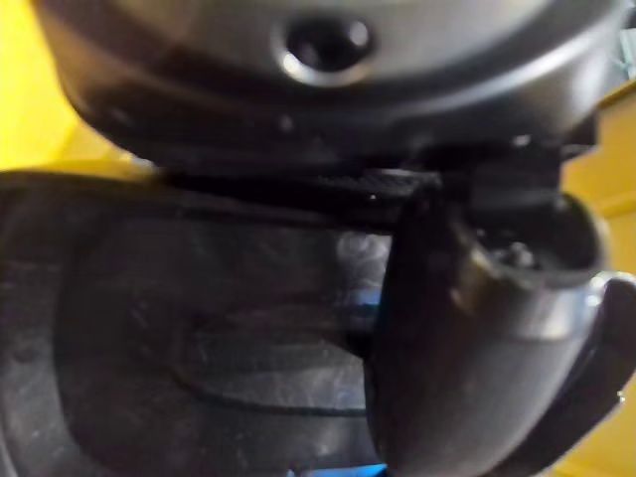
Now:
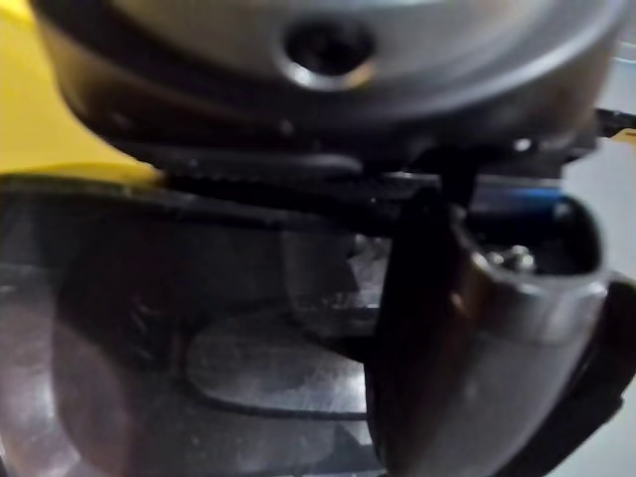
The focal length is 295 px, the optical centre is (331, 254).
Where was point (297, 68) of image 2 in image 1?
moved
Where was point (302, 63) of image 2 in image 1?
moved
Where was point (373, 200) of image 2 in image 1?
on the gripper
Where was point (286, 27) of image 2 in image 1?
on the gripper
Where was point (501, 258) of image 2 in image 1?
on the gripper
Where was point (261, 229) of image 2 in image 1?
moved
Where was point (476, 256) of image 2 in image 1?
on the gripper
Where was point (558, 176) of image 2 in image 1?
on the gripper
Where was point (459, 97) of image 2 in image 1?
moved
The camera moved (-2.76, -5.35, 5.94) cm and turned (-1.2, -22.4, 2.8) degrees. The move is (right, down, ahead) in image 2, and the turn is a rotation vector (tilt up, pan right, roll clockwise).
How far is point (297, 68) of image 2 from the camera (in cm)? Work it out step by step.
In image 1: it moved, so can't triangulate
Depth by eye ≈ 4.6 cm
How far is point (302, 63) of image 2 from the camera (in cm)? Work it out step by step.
In image 1: it moved, so can't triangulate
Depth by eye ≈ 4.6 cm
